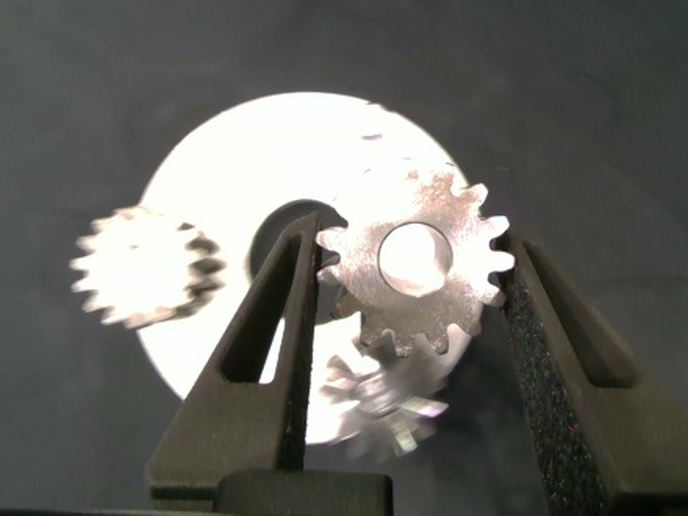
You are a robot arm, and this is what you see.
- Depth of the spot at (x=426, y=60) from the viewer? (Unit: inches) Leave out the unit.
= 8.5
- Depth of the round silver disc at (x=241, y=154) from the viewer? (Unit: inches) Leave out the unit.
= 8.5
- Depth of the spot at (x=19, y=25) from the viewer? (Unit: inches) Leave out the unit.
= 9.1
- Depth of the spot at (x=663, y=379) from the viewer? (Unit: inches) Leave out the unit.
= 7.8
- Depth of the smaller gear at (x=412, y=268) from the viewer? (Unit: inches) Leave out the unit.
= 4.2
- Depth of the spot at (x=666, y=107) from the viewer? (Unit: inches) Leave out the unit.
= 8.2
